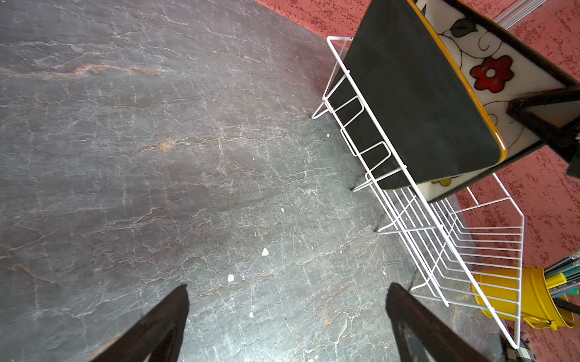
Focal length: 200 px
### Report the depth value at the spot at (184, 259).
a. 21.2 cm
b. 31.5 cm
a. 21.2 cm

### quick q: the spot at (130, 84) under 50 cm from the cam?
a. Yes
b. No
a. Yes

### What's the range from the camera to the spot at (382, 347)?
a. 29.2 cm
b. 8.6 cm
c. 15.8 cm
a. 29.2 cm

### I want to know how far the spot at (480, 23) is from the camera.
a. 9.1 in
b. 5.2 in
a. 9.1 in

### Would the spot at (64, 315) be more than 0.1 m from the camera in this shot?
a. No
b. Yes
b. Yes

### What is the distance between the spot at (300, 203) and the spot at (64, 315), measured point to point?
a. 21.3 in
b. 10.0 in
b. 10.0 in

